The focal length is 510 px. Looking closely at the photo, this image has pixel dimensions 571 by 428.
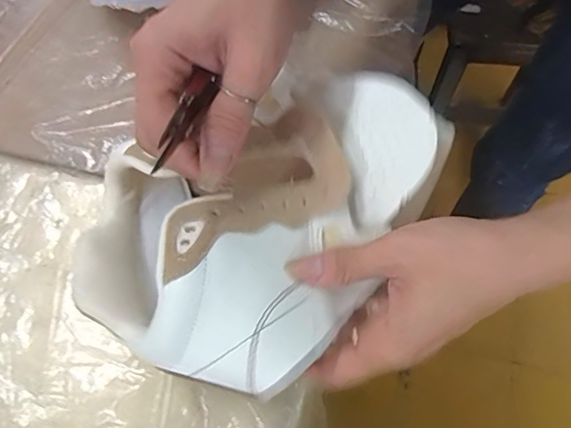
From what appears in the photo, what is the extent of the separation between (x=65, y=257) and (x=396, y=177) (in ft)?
0.691

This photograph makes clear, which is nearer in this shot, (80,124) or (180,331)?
(180,331)

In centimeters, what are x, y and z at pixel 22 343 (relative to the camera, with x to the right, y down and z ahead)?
(-15.3, 7.6, 31.0)

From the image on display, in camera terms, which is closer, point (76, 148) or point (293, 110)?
point (293, 110)

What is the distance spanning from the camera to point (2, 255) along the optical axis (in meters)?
0.335

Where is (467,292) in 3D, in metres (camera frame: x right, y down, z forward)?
(0.085, 0.037, 0.236)

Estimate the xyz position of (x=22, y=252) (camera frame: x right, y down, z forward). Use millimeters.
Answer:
(-165, 24, 335)

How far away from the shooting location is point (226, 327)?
0.240 m

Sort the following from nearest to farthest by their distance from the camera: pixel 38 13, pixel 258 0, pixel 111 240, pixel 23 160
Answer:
pixel 258 0
pixel 111 240
pixel 23 160
pixel 38 13

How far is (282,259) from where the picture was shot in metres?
0.267

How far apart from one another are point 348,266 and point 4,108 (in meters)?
0.282

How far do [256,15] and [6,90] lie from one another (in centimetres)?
24.2

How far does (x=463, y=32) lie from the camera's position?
69.9 cm

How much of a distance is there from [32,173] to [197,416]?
7.72 inches

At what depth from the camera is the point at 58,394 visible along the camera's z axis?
0.299 meters

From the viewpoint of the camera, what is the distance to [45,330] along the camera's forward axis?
0.313m

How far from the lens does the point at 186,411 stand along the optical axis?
0.953ft

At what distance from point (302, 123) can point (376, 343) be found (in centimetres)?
13.1

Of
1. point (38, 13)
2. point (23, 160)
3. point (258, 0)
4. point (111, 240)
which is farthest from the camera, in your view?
point (38, 13)

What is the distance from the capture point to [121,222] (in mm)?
313

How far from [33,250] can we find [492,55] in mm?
626

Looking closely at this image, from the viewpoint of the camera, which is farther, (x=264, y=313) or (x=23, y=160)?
(x=23, y=160)

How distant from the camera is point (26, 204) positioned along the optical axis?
348 millimetres
